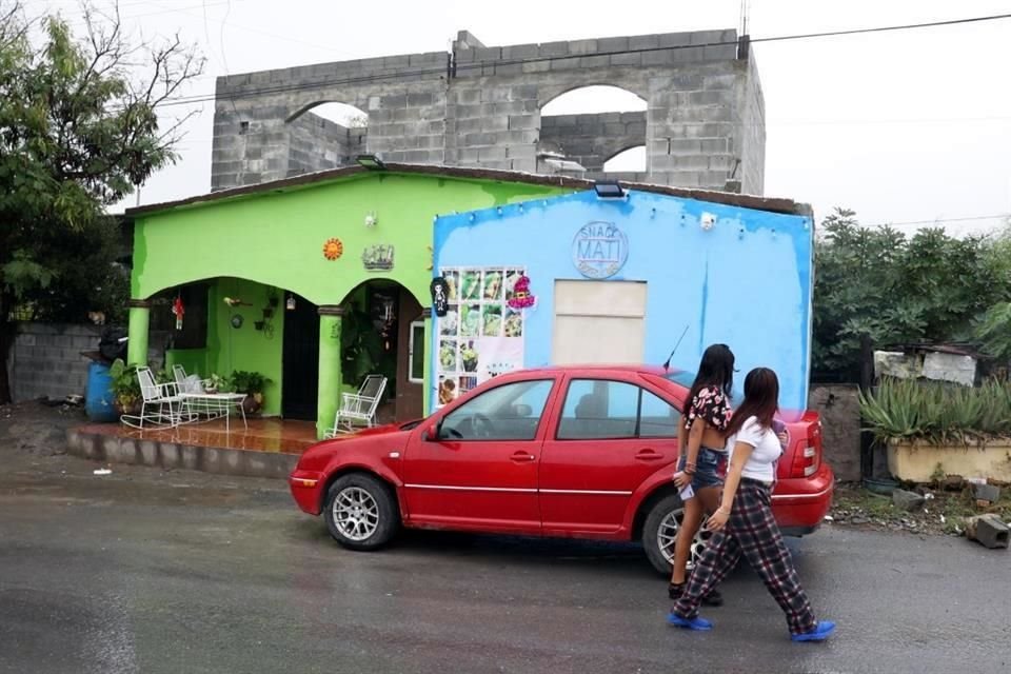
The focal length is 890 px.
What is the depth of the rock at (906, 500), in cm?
860.2
